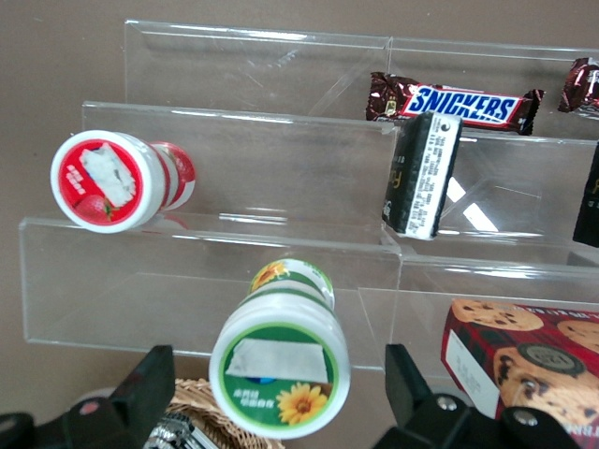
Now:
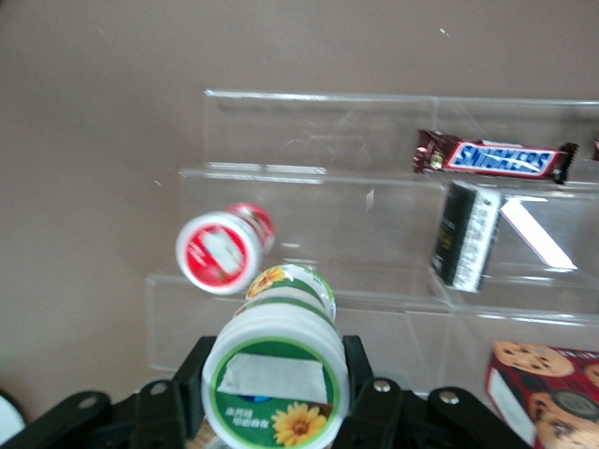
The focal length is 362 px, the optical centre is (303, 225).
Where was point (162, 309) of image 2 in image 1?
[39, 261]
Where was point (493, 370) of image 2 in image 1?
[450, 332]
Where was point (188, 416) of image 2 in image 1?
on the gripper
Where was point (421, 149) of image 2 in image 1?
[374, 94]
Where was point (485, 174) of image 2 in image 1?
hidden
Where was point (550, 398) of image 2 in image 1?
[518, 352]
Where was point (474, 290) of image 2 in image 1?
[429, 238]
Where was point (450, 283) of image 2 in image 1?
[402, 230]
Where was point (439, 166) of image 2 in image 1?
[393, 112]
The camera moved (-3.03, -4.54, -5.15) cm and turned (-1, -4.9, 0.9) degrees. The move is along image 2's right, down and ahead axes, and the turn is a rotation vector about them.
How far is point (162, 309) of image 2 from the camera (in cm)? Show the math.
Match in image 1: (39, 261)
Lens distortion: small
Corrected for the turn = (39, 261) rotated by (1, 4.9, -0.9) degrees = (85, 256)
Shift in x = 85 - 162 = -77 px
Pixels from centre = 85 - 303 = -218 px
Depth = (focal length * move right - pixels from centre * move ahead) / shift = (362 * (-3.03) - (-218) * (-5.15)) / (-77) = (-1096.86 - 1122.7) / (-77) = -2219.56 / (-77) = 28.8 cm
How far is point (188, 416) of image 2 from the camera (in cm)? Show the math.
Match in image 1: it moves with the camera, so can't triangulate
Depth: about 11.1 cm
